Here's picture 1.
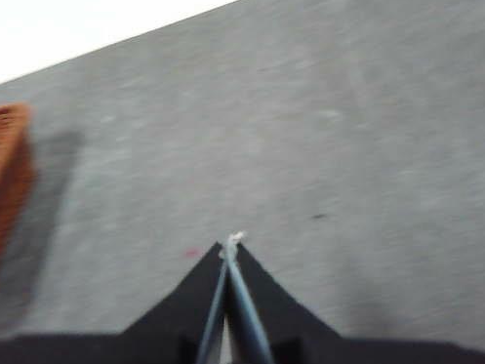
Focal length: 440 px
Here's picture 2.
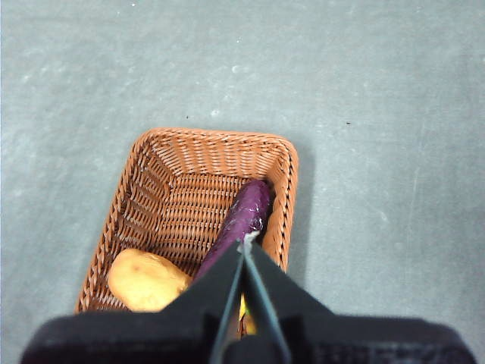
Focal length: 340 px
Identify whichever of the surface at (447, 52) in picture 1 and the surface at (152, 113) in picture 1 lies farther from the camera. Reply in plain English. Of the surface at (447, 52) in picture 1 and the surface at (152, 113) in picture 1, the one with the larger depth is the surface at (152, 113) in picture 1.
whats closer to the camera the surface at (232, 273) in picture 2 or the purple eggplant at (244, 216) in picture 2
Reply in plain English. Weighing the surface at (232, 273) in picture 2 against the purple eggplant at (244, 216) in picture 2 for camera distance, the nearer is the surface at (232, 273) in picture 2.
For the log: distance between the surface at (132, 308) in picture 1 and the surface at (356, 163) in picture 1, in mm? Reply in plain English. The segment joining the surface at (132, 308) in picture 1 and the surface at (356, 163) in picture 1 has a length of 181 mm.
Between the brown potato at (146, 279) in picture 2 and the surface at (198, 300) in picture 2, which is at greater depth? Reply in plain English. As for the brown potato at (146, 279) in picture 2 and the surface at (198, 300) in picture 2, the farther away is the brown potato at (146, 279) in picture 2.
